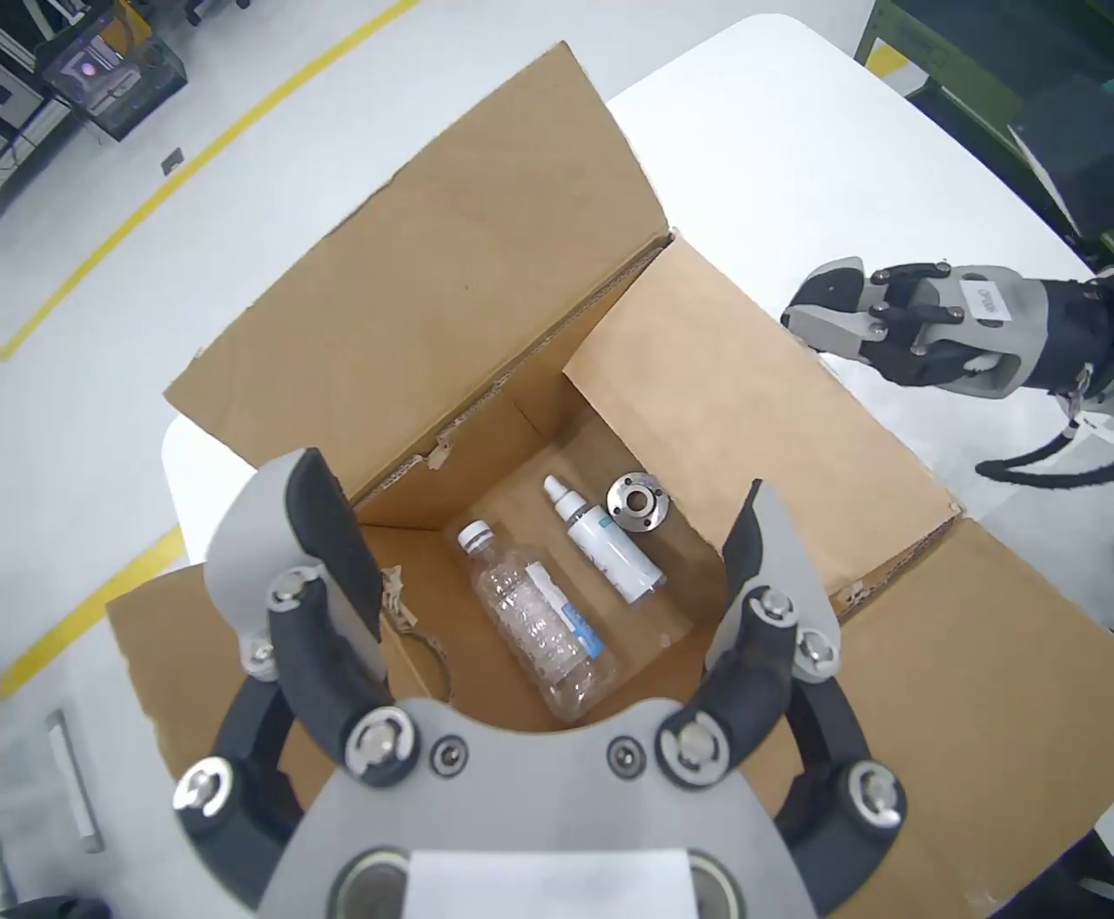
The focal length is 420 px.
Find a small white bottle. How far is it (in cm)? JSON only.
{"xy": [605, 548], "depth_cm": 36.2}
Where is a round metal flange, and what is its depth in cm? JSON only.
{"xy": [638, 503], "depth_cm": 38.2}
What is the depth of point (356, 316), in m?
0.241
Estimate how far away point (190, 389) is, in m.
0.236
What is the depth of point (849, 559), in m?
0.228
